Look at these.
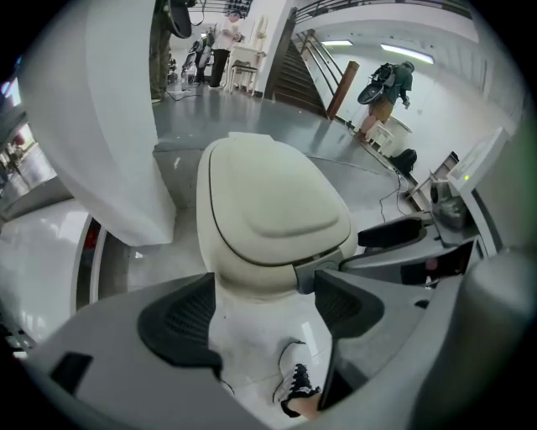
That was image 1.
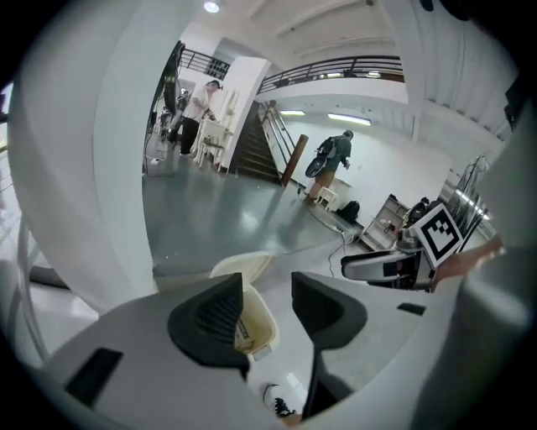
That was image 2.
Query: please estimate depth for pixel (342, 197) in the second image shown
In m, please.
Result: 2.83 m
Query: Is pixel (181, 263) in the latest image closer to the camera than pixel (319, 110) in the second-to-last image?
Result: yes
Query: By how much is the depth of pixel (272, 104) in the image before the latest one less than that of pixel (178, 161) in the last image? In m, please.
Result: 0.48 m
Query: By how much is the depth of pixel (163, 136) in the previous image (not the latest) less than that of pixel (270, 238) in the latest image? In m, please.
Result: 0.64 m
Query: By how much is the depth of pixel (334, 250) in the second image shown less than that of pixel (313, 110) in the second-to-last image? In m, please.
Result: 0.37 m
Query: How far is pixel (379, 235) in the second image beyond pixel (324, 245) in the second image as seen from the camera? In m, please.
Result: 0.99 m
